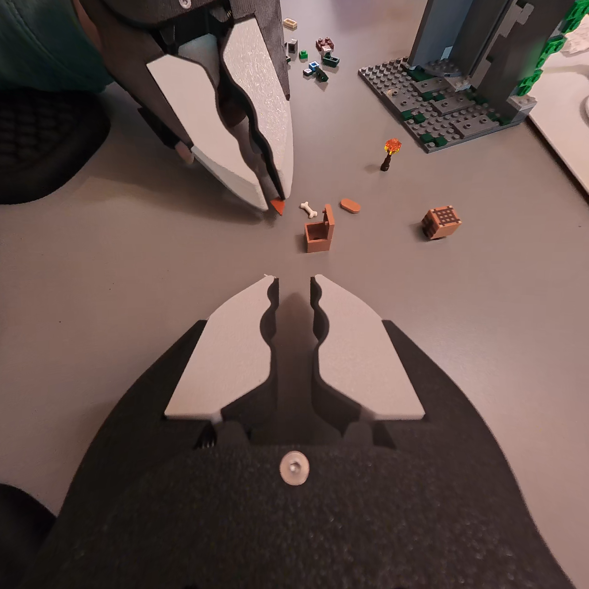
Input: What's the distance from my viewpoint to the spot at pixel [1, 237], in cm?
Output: 18.4 cm.
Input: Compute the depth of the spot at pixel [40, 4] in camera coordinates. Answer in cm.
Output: 16.2 cm.
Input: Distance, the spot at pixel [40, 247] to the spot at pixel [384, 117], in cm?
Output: 30.2 cm.
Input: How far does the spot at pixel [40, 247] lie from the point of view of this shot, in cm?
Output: 18.0 cm.
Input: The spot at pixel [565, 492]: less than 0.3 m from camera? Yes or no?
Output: Yes.
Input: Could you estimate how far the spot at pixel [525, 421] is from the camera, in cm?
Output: 13.2 cm.
